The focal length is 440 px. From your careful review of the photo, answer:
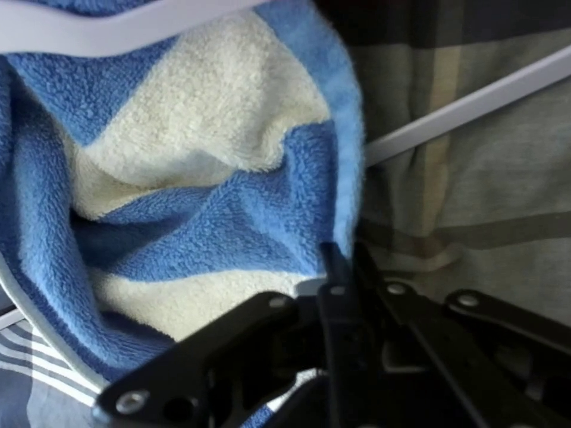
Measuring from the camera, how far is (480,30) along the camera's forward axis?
153mm

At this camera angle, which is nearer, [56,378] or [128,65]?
[128,65]

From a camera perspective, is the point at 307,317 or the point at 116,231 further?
the point at 116,231

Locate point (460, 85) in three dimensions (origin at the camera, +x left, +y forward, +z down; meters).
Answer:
(-0.061, 0.157, -0.046)

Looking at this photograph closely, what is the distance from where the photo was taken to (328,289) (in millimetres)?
129

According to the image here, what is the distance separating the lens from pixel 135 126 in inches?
6.53

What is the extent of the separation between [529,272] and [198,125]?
0.425 ft

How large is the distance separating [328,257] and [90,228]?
0.121m

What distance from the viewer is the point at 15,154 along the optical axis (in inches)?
7.17

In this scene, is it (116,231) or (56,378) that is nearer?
(116,231)

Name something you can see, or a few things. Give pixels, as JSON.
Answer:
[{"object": "white hanger", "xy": [61, 30]}]

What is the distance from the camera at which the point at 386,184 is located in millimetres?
169

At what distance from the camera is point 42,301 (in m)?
0.196

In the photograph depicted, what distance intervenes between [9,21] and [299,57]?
3.71 inches

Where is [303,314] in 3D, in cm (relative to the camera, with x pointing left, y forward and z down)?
(-0.5, 12.4, 2.8)

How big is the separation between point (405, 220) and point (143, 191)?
115 mm

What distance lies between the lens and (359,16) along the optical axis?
169 millimetres

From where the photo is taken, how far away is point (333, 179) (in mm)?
166
